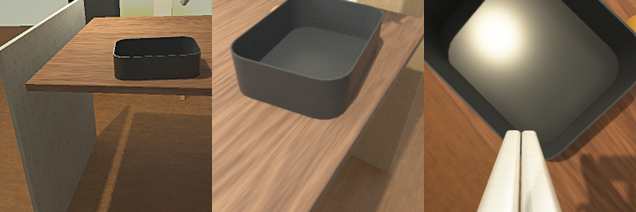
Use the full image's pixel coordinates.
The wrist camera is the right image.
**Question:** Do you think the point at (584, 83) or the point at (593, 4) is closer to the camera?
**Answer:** the point at (593, 4)

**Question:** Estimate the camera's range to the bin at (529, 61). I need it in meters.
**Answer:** approx. 0.326m

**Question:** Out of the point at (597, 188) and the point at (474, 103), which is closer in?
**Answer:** the point at (474, 103)

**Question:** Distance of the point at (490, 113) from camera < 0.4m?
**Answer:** yes

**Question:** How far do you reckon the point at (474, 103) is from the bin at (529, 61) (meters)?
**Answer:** approx. 0.122m

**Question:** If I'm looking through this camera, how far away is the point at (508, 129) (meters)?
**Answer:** approx. 0.303m

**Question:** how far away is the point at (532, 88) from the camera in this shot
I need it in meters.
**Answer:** approx. 0.329m

